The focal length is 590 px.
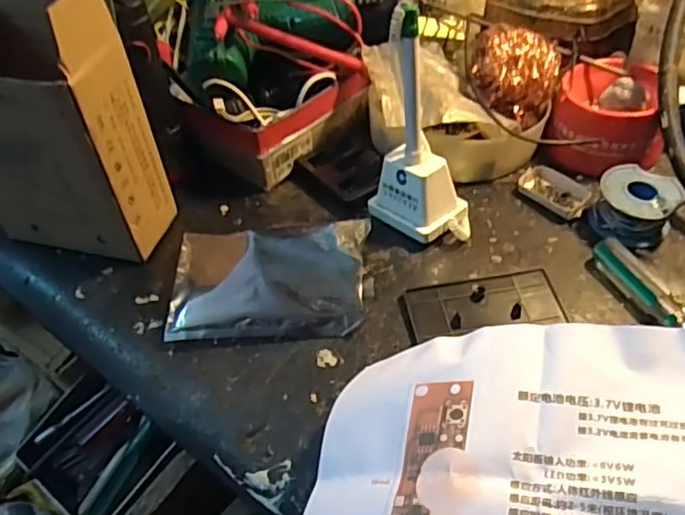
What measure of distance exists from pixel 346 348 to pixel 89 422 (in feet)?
0.743

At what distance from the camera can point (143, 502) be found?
0.374 m

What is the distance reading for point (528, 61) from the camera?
0.450 meters

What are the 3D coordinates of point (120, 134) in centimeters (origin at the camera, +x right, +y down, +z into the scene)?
(-13.4, -7.1, 37.3)

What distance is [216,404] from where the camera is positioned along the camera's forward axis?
1.102 feet

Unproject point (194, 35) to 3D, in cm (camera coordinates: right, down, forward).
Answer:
(-11.4, -16.6, 48.6)

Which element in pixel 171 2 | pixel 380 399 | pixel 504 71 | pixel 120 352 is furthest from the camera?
pixel 171 2

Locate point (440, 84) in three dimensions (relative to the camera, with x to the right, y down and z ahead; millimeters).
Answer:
(70, -118, 443)

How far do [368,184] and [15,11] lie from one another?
243 millimetres

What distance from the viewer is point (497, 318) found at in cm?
35.9

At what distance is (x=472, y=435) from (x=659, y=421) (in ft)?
0.240

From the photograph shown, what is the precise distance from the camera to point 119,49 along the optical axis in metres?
0.364

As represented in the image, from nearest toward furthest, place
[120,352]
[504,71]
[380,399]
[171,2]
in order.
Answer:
[380,399] < [120,352] < [504,71] < [171,2]

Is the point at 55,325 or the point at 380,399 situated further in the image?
the point at 55,325

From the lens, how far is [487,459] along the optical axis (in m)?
0.232

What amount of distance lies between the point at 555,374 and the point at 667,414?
0.045 metres

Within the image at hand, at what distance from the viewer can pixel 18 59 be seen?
393 mm

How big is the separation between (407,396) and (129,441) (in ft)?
0.830

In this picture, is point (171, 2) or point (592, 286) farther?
point (171, 2)

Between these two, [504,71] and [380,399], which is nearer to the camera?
[380,399]

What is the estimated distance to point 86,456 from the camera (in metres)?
0.423

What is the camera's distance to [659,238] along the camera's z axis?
407mm

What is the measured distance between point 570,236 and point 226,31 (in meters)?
0.291
